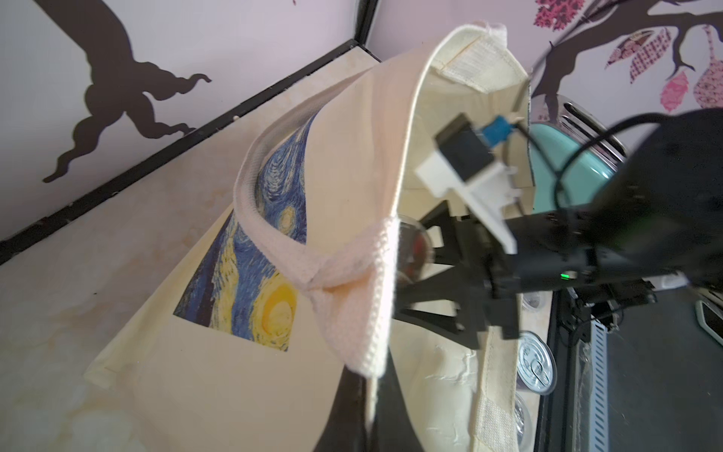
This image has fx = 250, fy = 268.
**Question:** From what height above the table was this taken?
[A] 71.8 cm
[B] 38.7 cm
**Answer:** B

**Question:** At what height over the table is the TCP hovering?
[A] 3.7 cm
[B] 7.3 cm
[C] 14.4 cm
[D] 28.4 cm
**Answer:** D

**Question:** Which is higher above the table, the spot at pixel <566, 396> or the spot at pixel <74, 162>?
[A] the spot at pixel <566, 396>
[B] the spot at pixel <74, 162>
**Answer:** B

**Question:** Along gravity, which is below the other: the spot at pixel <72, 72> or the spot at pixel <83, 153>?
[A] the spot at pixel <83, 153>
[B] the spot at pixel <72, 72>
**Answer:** A

